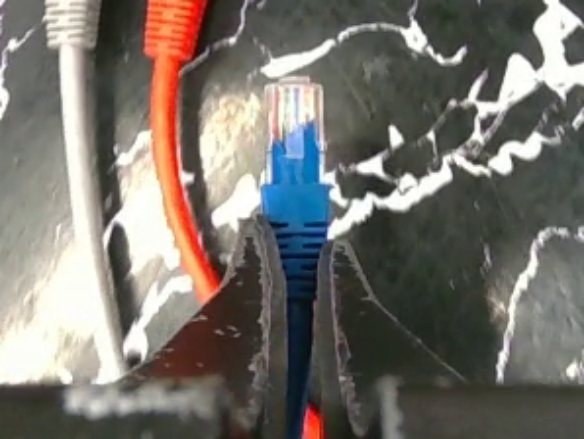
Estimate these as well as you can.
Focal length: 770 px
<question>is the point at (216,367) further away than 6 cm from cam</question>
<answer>yes</answer>
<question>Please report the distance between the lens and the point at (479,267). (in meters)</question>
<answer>0.184</answer>
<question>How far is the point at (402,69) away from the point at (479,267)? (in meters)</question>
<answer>0.052</answer>
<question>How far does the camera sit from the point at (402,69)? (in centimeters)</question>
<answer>18.8</answer>
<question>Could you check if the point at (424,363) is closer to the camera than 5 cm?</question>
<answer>no</answer>
